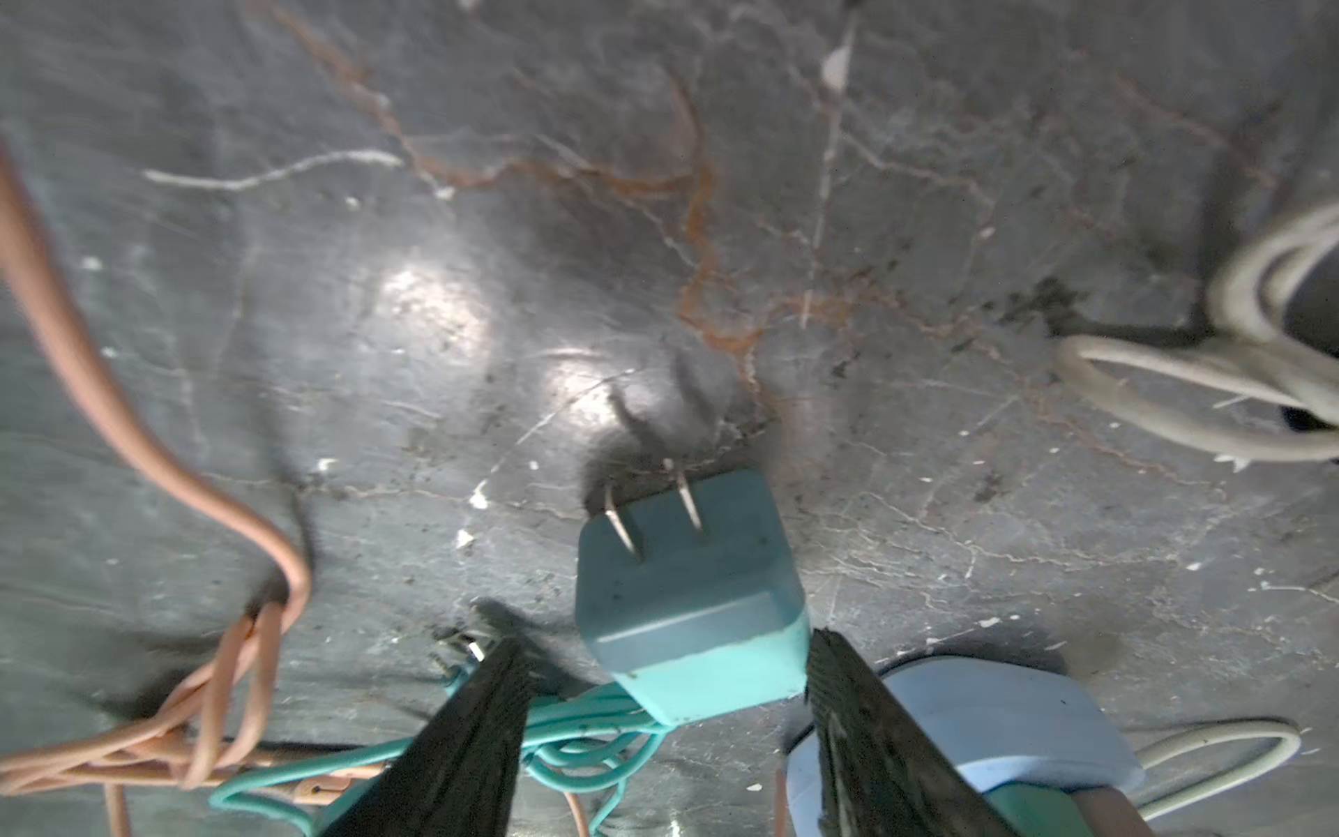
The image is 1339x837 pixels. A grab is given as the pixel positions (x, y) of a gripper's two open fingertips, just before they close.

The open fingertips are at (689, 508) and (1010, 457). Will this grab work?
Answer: No

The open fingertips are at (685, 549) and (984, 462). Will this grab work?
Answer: No

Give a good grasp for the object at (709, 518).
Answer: [[570, 612], [837, 534]]

